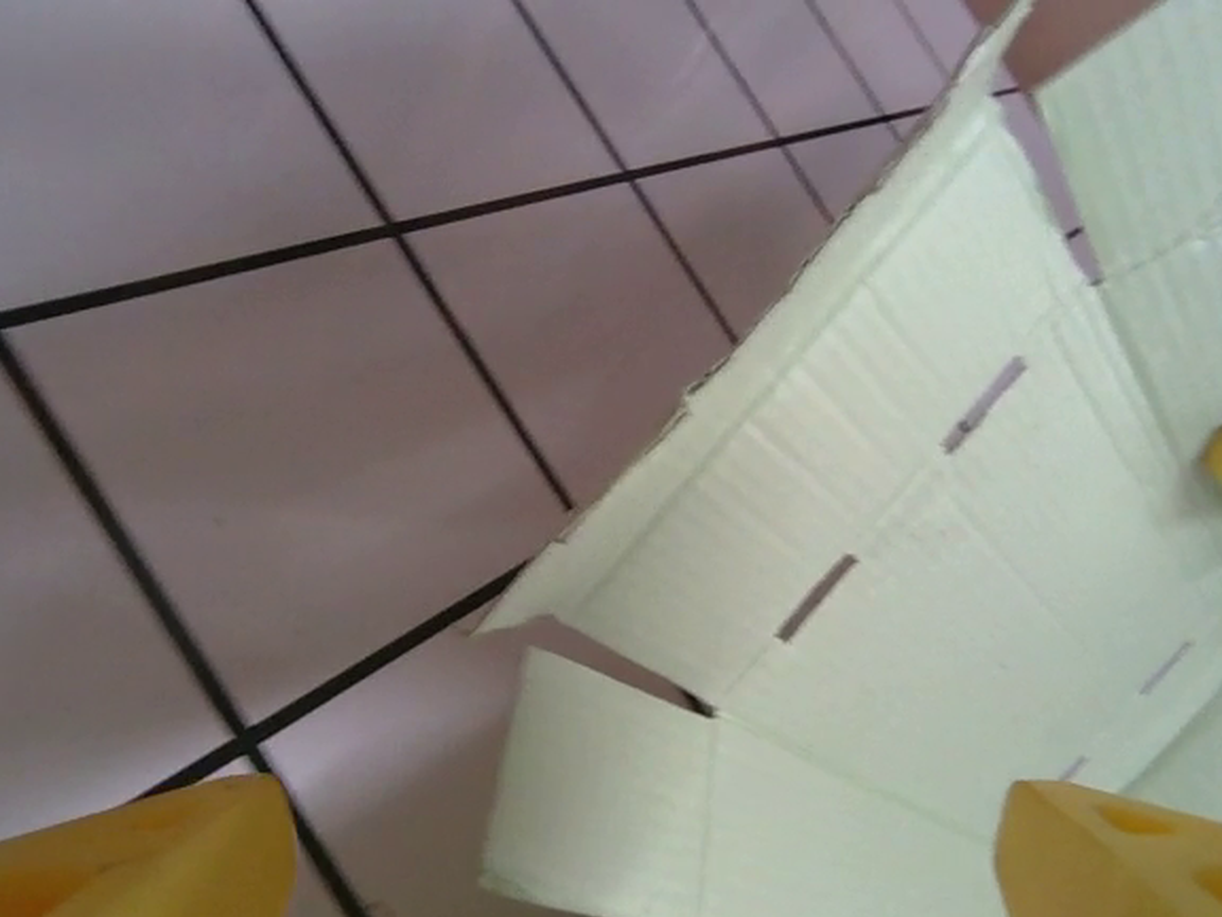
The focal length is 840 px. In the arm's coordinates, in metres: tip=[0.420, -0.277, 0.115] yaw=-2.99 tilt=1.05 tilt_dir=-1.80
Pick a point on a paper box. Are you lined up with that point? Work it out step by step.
Paper box: pixel (930, 546)
Spot straight below the gripper: (366, 877)
Offset right in the picture ≈ 0.069 m
Offset up in the picture ≈ 0.054 m
Picture right, in the arm's axes = (cos(yaw), sin(yaw)) = (cos(-2.99), sin(-2.99)) = (-0.989, -0.151)
Picture up, in the arm's axes = (-sin(yaw), cos(yaw)) = (0.151, -0.989)
Move = offset right · picture right + offset up · picture up = 0.069 · (-0.989, -0.151) + 0.054 · (0.151, -0.989) = (-0.060, -0.064) m
Goal = tip + move = (0.420, -0.277) + (-0.060, -0.064) = (0.360, -0.341) m
Length of the move = √((-0.060)² + (-0.064)²) = 0.088 m
Lined up (within 0.02 m)? 0.088 ≥ 0.02, so no
